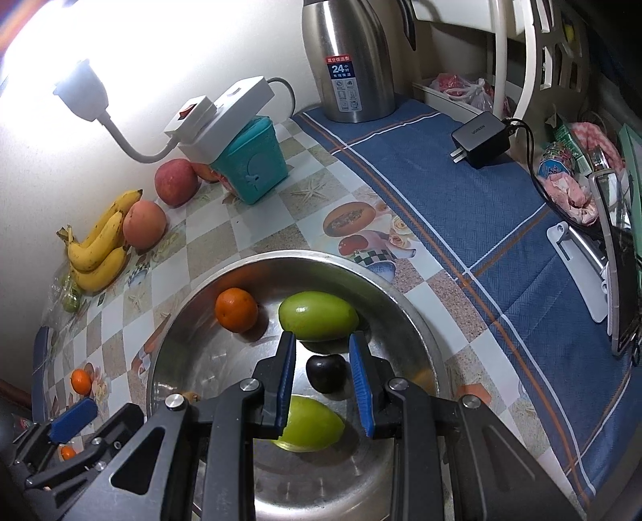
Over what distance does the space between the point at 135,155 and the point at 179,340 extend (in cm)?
16.9

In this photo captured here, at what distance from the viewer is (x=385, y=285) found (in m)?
0.158

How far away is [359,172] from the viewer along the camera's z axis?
0.263 meters

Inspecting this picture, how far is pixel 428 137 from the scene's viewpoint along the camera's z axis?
27.3cm

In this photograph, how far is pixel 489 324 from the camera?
15.3cm

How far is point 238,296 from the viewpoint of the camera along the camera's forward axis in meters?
0.185

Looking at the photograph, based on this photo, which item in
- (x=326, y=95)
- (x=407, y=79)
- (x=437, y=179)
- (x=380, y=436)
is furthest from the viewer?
(x=407, y=79)

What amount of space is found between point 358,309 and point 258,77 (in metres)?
0.260

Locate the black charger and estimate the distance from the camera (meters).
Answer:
(482, 138), 0.198 meters

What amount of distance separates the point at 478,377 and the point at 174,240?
14.48 inches

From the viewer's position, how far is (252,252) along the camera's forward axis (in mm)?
242

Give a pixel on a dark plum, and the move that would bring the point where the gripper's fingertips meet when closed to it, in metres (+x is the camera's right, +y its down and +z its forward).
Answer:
(326, 373), offset (0.003, 0.027, 0.022)

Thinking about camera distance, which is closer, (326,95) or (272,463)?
(272,463)

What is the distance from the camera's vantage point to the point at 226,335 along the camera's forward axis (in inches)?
8.03

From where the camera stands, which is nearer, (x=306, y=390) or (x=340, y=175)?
(x=306, y=390)

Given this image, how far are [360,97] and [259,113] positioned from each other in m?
0.183

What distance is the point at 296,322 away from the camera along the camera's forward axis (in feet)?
0.540

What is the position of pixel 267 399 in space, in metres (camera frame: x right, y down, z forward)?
(-0.017, 0.041, 0.072)

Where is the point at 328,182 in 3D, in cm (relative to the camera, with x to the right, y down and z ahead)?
(0.9, -10.6, 26.6)

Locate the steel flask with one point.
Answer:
[349,60]
